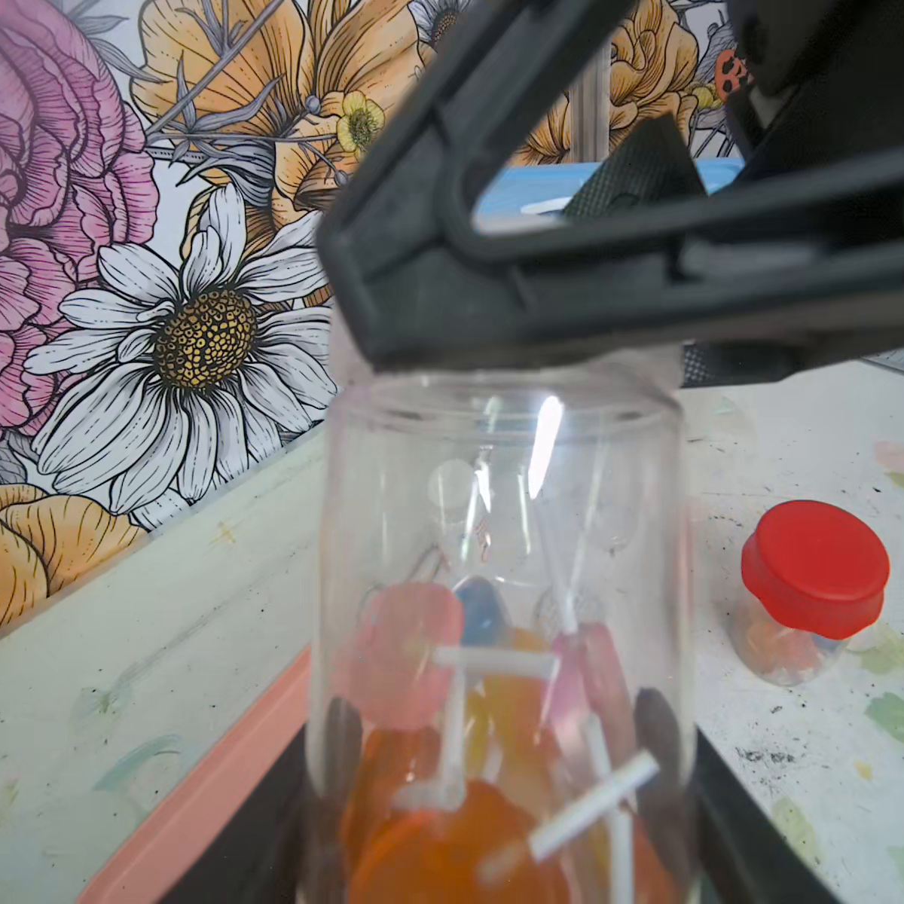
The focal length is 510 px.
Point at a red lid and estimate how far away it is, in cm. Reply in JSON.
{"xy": [814, 557], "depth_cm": 27.7}
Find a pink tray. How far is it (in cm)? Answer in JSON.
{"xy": [187, 820], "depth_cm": 31.5}
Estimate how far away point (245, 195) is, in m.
0.477
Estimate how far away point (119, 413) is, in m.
0.472
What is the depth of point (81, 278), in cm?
41.8
